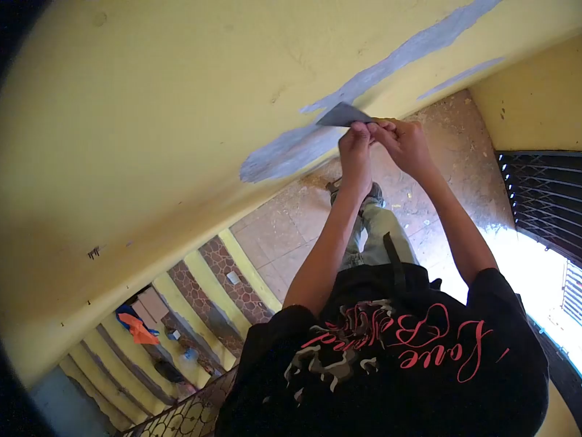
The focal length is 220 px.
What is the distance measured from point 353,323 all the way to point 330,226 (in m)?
0.172

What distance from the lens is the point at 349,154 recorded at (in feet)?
1.059

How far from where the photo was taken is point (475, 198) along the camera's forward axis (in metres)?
1.521

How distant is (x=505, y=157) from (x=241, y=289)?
2852 mm

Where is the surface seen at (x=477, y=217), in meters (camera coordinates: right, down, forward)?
(1.719, -0.003, 1.549)

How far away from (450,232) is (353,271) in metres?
0.265

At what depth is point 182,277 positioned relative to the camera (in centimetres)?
177.7

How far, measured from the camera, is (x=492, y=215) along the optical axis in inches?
58.86

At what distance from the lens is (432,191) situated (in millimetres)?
295

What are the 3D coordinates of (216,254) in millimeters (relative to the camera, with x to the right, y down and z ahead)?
(-668, 316, 1901)

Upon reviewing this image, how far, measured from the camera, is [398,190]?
166.8 centimetres

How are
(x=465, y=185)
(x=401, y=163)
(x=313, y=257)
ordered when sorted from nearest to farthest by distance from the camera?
(x=401, y=163) → (x=313, y=257) → (x=465, y=185)

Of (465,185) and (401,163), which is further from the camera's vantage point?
(465,185)

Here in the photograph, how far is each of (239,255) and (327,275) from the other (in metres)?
1.805

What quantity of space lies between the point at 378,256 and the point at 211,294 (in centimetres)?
197.9

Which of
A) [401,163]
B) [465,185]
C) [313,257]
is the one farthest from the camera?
[465,185]

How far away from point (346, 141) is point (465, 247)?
0.855 ft

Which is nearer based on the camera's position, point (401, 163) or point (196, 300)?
point (401, 163)

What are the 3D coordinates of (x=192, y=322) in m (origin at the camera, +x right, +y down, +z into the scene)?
(-0.940, 0.954, 1.776)

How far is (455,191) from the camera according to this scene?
1588 mm

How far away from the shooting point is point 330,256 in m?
0.355

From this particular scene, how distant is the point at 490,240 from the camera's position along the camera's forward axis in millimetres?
1528
